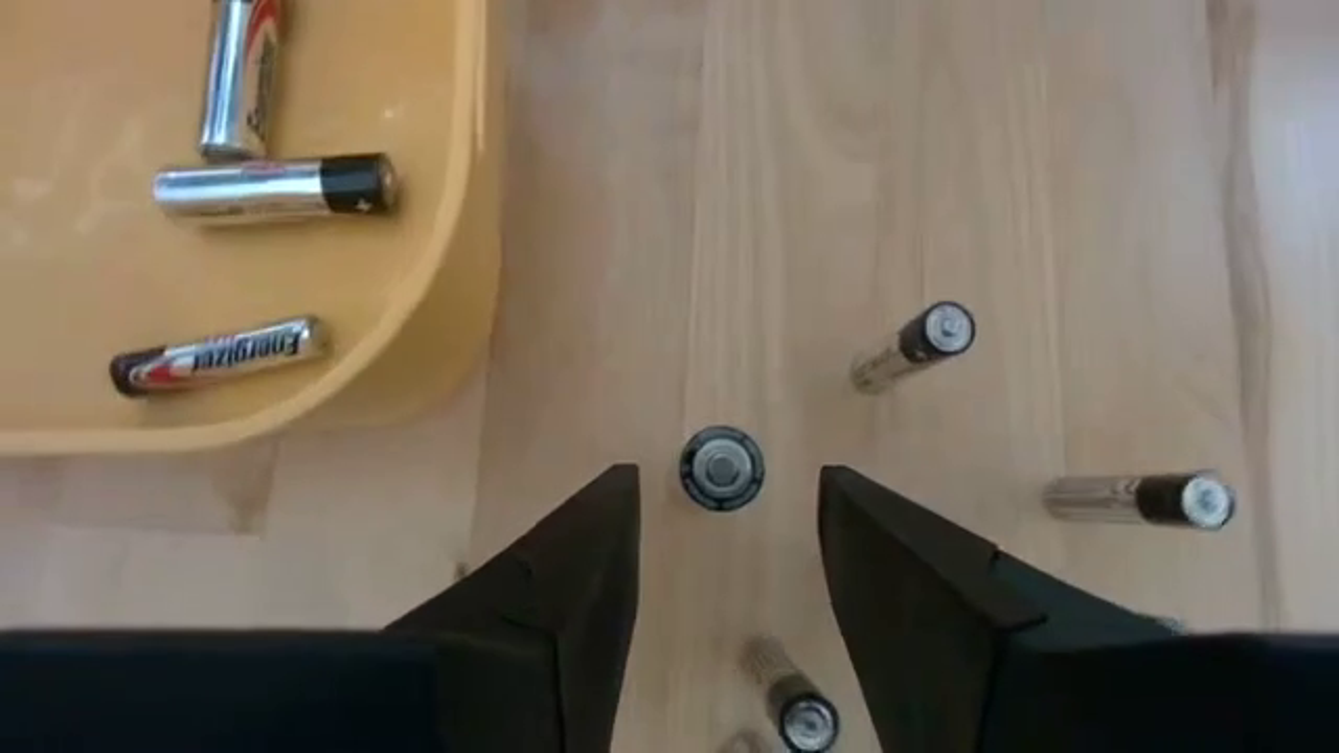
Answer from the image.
Q: Length of the dark battery @ column 247, row 191? Roughly is fine. Don't use digits.
A: Five centimetres.
Q: Does the dark battery @ column 247, row 191 surpass 2.6 centimetres in width? Yes or no?
A: No.
Q: Checking: how far is the dark battery @ column 247, row 191 from the yellow bin @ column 122, row 281? Roughly is fine. Don't use digits.
A: Four centimetres.
